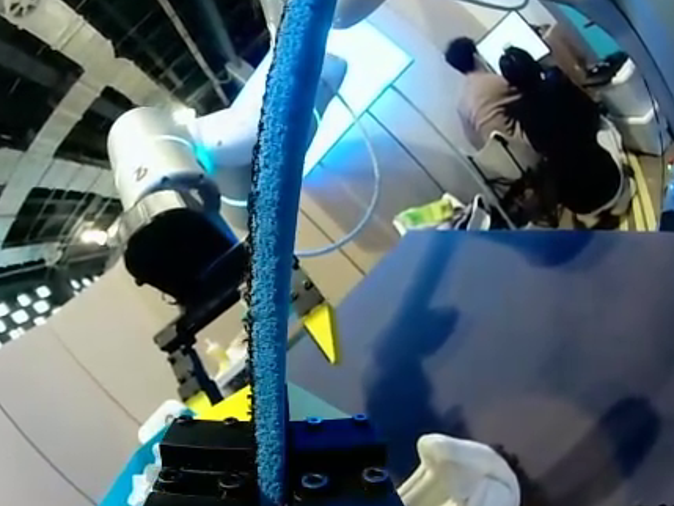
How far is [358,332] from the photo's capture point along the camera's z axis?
711mm

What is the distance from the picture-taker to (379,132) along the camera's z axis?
2048mm

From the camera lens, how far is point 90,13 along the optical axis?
9.147ft

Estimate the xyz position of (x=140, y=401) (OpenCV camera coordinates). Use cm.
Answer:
(-143.1, 114.0, 200.3)

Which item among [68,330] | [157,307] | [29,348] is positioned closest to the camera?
[29,348]

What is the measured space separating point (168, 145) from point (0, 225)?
21.961 ft

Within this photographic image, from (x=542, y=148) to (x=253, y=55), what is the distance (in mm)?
6250

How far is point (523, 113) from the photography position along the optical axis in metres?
1.428

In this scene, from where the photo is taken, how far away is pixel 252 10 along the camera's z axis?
197.85 inches

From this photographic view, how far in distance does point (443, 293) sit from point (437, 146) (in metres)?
1.664

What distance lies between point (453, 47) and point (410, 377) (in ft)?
6.724

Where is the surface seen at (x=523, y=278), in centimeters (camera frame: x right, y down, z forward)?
(25.8, 3.3, 40.3)

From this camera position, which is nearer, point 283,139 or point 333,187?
point 283,139

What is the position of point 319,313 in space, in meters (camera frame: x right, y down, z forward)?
(-0.010, 0.038, 0.209)

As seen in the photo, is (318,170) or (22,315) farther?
(22,315)

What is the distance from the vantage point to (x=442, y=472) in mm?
156

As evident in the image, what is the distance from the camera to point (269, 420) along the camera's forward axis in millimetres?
65

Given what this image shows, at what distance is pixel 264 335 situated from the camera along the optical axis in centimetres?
6.0

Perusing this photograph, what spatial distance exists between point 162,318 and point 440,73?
2.866 meters

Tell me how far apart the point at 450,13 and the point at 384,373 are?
8.264ft

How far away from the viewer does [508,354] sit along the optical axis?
0.327m

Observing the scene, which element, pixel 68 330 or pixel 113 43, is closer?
pixel 68 330

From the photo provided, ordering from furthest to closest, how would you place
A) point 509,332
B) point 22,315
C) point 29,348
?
1. point 22,315
2. point 29,348
3. point 509,332
